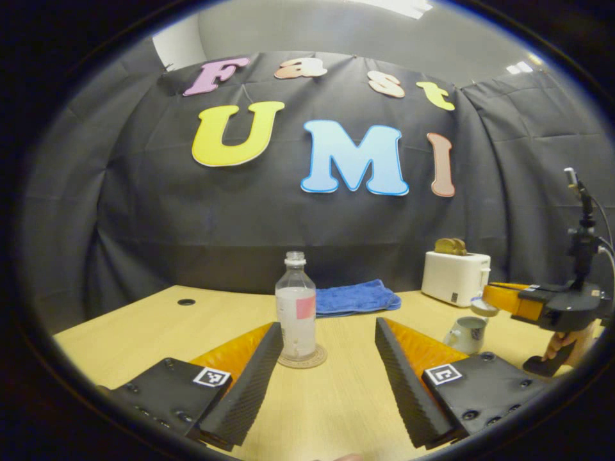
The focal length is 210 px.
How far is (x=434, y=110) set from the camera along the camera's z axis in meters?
0.695

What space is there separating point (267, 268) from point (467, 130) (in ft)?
4.037

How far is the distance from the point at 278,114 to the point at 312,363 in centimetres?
84.3

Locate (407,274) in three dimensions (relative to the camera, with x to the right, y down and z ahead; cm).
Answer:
(36.0, 18.2, 65.8)

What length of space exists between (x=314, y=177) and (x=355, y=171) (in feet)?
0.461

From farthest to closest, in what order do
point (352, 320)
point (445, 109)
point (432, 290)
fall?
point (445, 109)
point (432, 290)
point (352, 320)

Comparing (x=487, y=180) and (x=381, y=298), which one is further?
(x=487, y=180)

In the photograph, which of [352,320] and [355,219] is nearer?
[352,320]

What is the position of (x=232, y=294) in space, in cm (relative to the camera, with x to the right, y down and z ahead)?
(-25.8, 24.3, 63.5)

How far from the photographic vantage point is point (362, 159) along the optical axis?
65.0cm

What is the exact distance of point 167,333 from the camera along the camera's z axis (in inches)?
12.21

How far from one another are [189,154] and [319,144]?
0.481 metres

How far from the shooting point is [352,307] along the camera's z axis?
50.4cm

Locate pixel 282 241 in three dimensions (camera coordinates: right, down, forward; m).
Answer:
(-0.078, 0.037, 0.636)

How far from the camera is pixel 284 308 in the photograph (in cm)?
28.1

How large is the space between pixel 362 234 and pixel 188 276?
63.2cm

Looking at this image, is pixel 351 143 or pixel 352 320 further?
pixel 351 143

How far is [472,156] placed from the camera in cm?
70.3

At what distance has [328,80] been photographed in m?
0.673

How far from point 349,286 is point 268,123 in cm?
71.4

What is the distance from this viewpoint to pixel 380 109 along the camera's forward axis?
26.53 inches

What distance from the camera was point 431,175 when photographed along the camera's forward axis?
670 millimetres

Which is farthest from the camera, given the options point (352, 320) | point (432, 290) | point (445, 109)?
point (445, 109)
